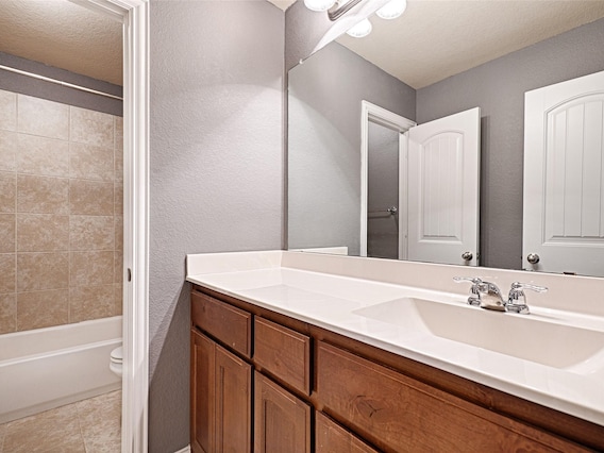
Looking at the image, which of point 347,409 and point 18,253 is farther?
point 18,253

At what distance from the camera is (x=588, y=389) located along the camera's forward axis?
1.42 ft

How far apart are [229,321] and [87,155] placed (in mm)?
2256

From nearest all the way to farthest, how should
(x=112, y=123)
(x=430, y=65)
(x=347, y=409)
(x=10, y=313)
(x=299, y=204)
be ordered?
1. (x=347, y=409)
2. (x=430, y=65)
3. (x=299, y=204)
4. (x=10, y=313)
5. (x=112, y=123)

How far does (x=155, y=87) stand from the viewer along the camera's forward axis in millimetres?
1446

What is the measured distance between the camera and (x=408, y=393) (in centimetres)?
62

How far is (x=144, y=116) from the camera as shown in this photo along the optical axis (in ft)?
4.63

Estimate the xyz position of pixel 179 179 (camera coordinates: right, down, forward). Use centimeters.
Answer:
(-56, -22, 151)

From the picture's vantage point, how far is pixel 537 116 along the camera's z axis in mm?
912

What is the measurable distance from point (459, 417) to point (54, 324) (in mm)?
2924

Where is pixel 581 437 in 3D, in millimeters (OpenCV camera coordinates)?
(371, 280, 413)

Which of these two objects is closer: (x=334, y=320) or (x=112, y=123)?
(x=334, y=320)

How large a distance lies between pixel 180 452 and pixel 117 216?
200 centimetres

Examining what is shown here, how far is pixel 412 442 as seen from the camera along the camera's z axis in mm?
605

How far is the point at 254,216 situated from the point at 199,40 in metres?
0.89

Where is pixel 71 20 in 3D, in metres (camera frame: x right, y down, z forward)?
(-1.39, -1.24, 2.01)

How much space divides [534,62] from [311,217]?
3.68 ft

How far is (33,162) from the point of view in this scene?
7.96ft

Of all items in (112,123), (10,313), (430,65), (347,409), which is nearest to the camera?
(347,409)

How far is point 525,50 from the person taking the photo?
94 cm

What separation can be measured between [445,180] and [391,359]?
0.74 m

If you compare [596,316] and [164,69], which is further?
[164,69]

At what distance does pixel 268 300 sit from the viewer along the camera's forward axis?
103cm
